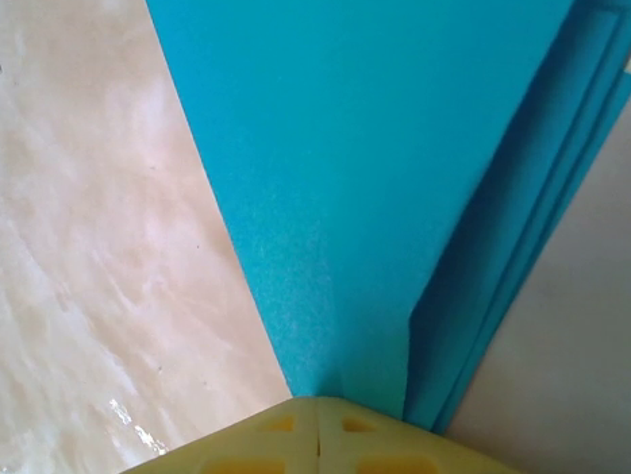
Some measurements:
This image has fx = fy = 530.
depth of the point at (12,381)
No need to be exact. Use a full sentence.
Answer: The point at (12,381) sits 19cm from the camera.
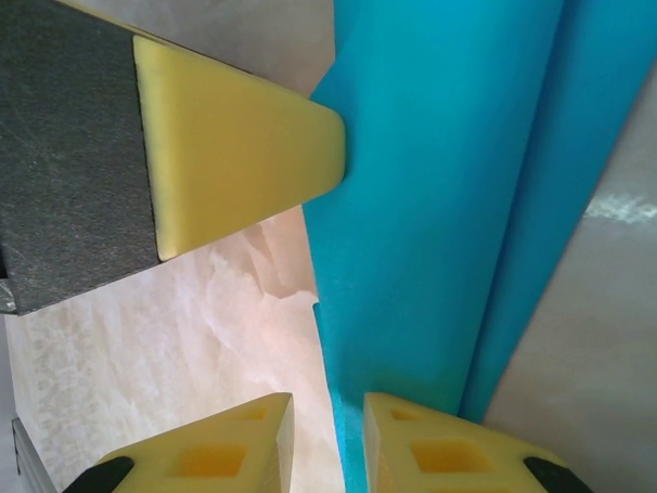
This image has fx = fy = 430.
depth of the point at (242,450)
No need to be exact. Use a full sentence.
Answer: The point at (242,450) sits 7cm from the camera.
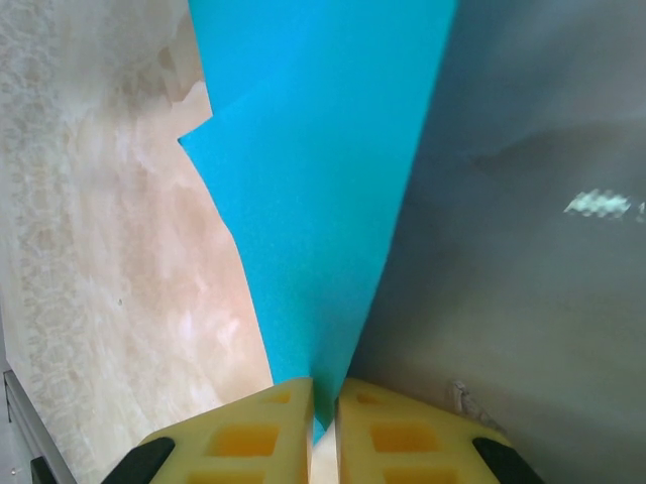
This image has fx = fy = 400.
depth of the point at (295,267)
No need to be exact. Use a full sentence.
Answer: The point at (295,267) sits 10cm from the camera.
